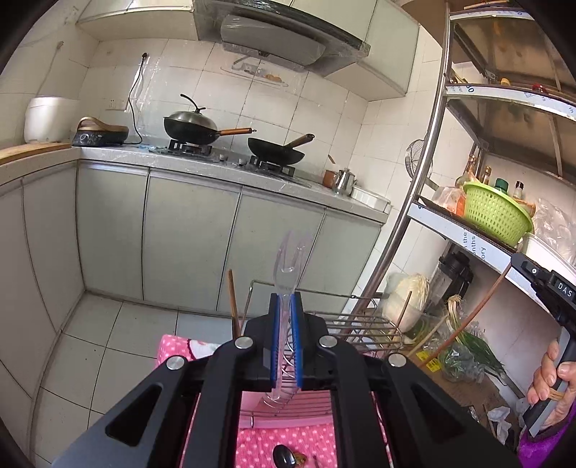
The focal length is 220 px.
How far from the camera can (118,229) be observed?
77.0 cm

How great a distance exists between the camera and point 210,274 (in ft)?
3.274

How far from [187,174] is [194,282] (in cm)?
50.7

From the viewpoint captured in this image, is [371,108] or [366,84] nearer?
[366,84]

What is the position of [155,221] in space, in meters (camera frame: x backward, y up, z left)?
(-0.814, 0.097, 0.550)

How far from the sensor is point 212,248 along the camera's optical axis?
3.097ft

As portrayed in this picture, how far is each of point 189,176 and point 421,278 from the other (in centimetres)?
90.3

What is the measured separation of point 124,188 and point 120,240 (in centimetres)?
24.4

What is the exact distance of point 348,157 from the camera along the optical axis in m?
1.512

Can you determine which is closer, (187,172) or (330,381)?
(330,381)

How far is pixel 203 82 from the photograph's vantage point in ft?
3.391

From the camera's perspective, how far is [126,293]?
0.911 metres

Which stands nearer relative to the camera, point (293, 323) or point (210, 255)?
point (293, 323)

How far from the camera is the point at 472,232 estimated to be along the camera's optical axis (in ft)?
1.175

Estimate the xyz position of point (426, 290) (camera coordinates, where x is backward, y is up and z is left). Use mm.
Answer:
(-564, -140, -424)

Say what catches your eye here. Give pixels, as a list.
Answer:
- dark spoon (283,456)
- wire rack (360,324)
- clear plastic fork (286,274)

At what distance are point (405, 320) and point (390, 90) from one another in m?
1.292

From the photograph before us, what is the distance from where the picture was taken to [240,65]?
1.042 meters
